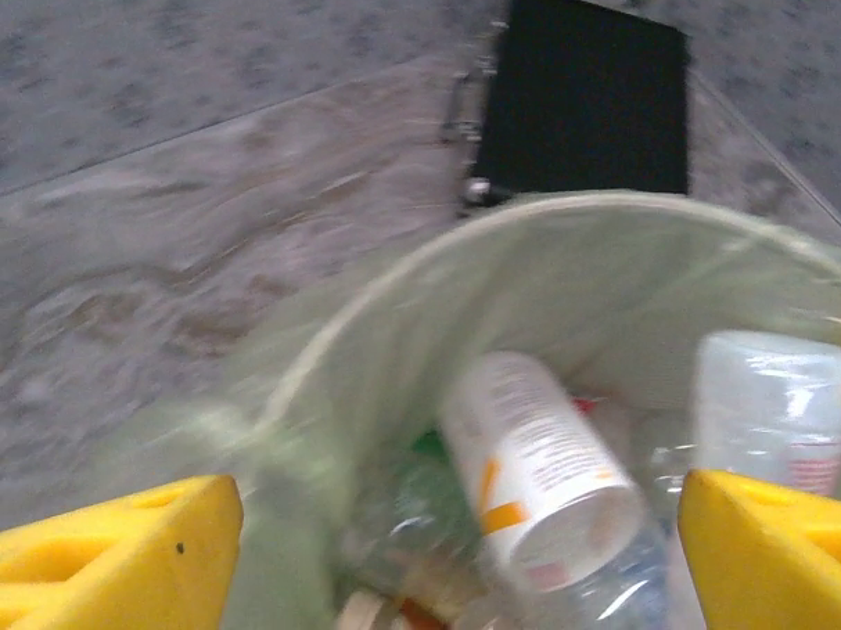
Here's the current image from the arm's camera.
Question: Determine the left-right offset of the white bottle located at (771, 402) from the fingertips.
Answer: Right 0.111m

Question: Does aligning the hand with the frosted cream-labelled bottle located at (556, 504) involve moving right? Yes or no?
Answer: Yes

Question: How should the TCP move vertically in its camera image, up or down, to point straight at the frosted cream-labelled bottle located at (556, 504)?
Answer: Down

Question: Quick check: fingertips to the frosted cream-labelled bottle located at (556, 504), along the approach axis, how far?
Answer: About 0.089m

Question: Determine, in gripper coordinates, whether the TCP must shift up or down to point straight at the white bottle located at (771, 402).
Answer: Down

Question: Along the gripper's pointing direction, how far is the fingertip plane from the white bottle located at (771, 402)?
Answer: About 0.088m

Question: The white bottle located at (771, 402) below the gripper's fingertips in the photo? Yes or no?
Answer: No

